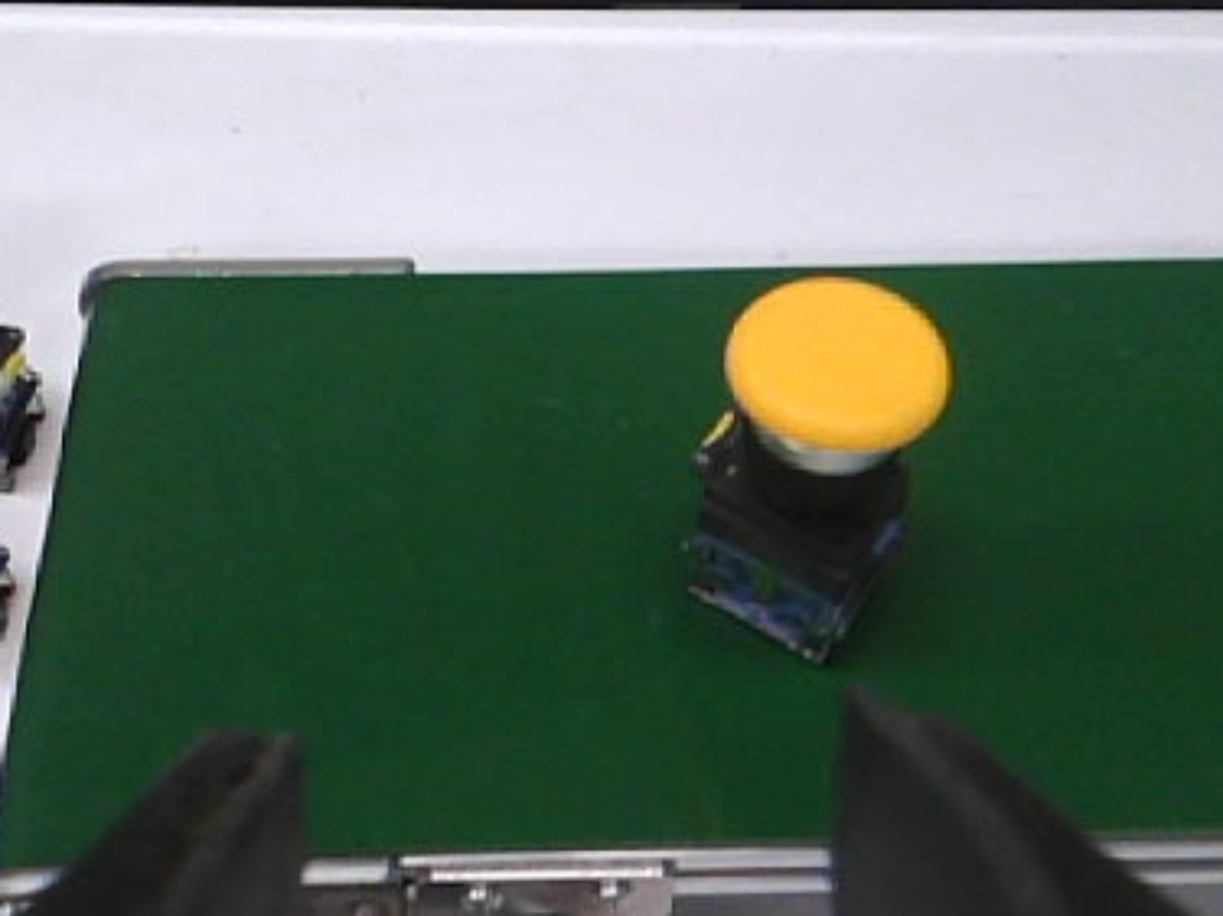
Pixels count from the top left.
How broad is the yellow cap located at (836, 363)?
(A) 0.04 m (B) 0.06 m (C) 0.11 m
A
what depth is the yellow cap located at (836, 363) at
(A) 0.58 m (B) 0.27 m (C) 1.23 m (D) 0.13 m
B
